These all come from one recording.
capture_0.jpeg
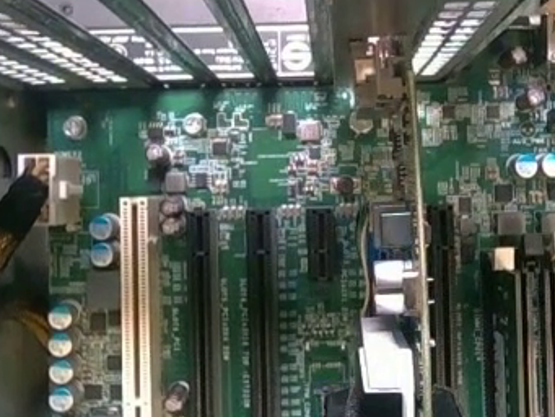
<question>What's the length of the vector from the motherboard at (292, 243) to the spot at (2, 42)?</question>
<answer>Straight line: 11 cm.</answer>
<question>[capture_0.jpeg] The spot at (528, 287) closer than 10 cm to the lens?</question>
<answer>no</answer>
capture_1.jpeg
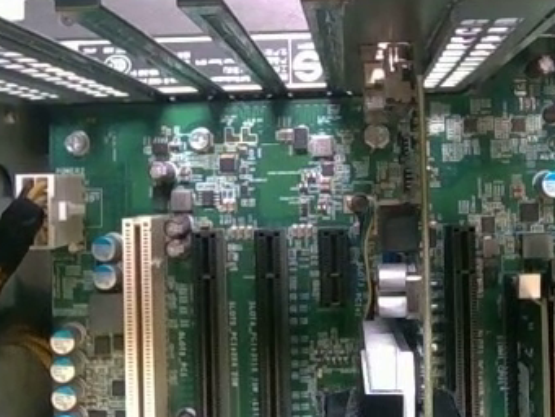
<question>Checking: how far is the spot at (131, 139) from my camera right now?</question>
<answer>22 cm from the camera.</answer>
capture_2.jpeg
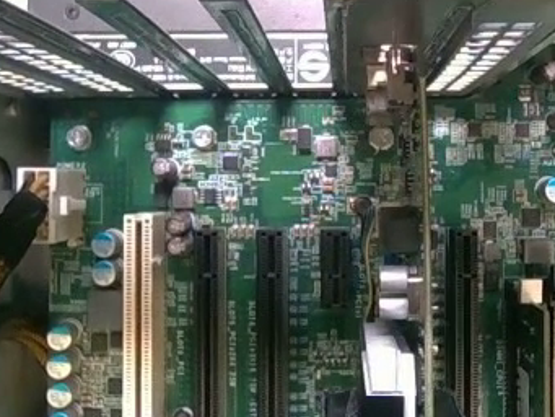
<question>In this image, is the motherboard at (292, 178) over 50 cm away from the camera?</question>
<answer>no</answer>
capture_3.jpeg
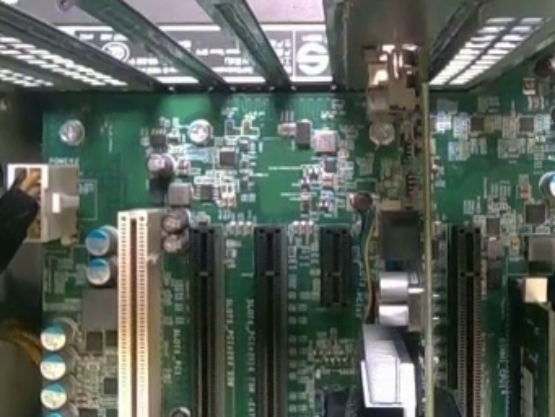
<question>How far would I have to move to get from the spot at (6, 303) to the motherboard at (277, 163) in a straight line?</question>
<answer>Straight line: 9 cm.</answer>
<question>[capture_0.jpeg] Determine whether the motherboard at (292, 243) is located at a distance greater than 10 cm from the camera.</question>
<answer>yes</answer>
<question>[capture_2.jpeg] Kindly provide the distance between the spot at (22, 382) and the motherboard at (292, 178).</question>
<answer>11 cm</answer>
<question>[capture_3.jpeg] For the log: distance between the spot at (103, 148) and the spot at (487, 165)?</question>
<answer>Close to 12 cm.</answer>
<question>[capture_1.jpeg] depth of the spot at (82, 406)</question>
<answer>22 cm from the camera.</answer>
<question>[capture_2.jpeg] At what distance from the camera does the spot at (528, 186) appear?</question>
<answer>It's about 20 cm away.</answer>
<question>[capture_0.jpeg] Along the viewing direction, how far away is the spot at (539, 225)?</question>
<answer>That's 22 cm.</answer>
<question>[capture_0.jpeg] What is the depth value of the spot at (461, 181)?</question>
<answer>22 cm or so.</answer>
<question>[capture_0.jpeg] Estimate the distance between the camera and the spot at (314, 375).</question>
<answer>It's 23 cm away.</answer>
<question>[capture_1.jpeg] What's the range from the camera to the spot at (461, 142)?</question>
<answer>It's 21 cm away.</answer>
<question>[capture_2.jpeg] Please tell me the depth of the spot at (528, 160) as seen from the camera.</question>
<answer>The spot at (528, 160) sits about 20 cm away.</answer>
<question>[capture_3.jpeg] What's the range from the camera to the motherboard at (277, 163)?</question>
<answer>Roughly 21 cm.</answer>
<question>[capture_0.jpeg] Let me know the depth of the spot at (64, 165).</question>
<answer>Its depth is about 22 cm.</answer>
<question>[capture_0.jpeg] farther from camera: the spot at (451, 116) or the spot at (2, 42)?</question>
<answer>The spot at (451, 116), I'd say.</answer>
